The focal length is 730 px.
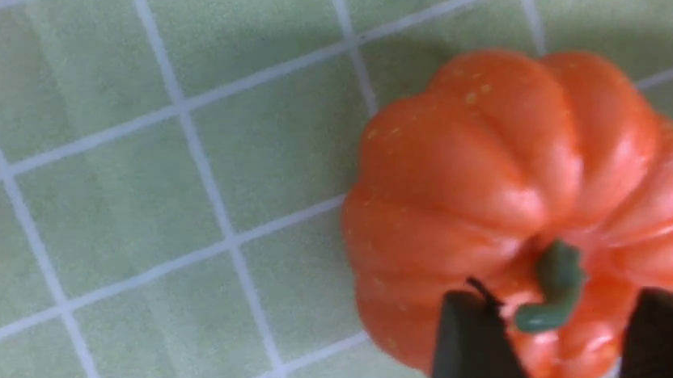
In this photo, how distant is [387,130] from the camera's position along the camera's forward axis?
0.161m

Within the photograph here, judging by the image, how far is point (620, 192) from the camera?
0.155m

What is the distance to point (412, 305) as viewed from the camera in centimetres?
15.5

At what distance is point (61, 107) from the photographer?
179 millimetres

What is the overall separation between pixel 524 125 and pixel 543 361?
0.049 metres

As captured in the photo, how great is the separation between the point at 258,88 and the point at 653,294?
0.108m

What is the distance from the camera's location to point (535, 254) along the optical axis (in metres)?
0.154

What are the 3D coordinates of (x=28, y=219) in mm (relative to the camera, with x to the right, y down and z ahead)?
(-79, 8, 182)

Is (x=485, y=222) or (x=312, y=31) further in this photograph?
(x=312, y=31)

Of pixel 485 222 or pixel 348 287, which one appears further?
pixel 348 287

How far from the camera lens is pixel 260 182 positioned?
0.195 meters

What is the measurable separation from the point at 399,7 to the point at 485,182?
0.065 m

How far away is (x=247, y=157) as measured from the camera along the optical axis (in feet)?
0.632

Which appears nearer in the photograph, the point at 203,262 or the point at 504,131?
the point at 504,131

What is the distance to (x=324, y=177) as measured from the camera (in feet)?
0.646

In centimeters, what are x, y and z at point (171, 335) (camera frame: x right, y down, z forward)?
(-4.5, 4.0, 19.6)

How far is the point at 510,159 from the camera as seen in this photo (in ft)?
0.492

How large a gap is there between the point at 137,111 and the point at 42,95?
0.078 feet

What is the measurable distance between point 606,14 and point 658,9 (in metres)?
0.015

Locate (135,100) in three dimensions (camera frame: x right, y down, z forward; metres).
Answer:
(-0.051, -0.023, 0.183)
